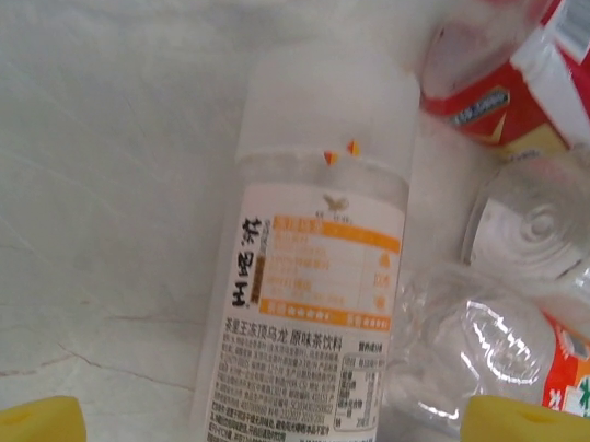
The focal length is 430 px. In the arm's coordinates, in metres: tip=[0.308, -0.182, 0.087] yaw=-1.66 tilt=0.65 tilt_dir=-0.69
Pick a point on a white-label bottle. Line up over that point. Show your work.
White-label bottle: at (304, 321)
Going straight down, the gripper lands at: (240, 396)
Gap right in the picture: about 0.014 m
Gap up in the picture: about 0.019 m
Picture right, in the arm's axes = (cos(yaw), sin(yaw)) = (cos(-1.66), sin(-1.66)) = (-0.089, -0.996)
Picture up, in the arm's axes = (-sin(yaw), cos(yaw)) = (0.996, -0.089)
Move = gap right * picture right + gap up * picture up = 0.014 * (-0.089, -0.996) + 0.019 * (0.996, -0.089) = (0.018, -0.016) m
New position = tip + move = (0.308, -0.182) + (0.018, -0.016) = (0.326, -0.198) m
Distance to move = sqrt(0.018^2 + (-0.016)^2) = 0.024 m
Already lined up (within 0.02 m)? 0.024 >= 0.02, so no
